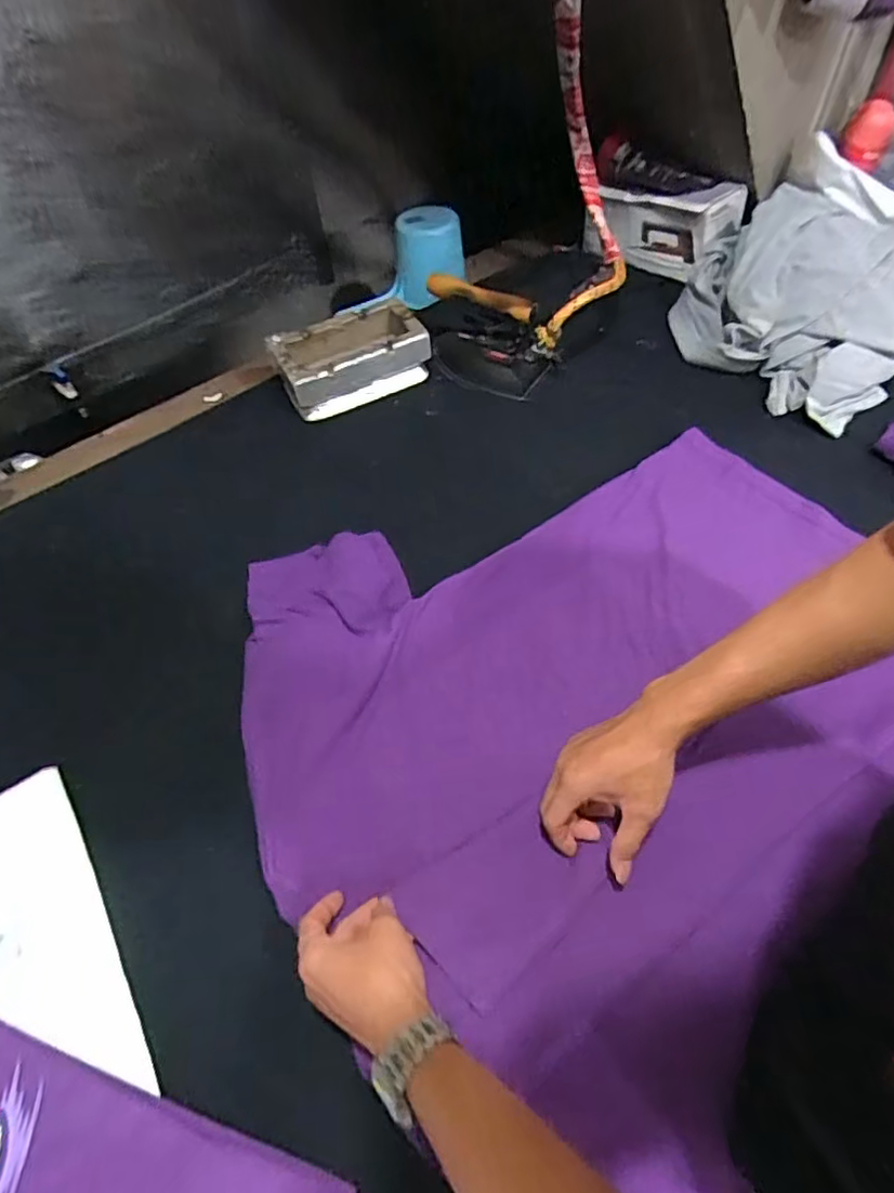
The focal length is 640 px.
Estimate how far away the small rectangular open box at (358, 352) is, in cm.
98.1
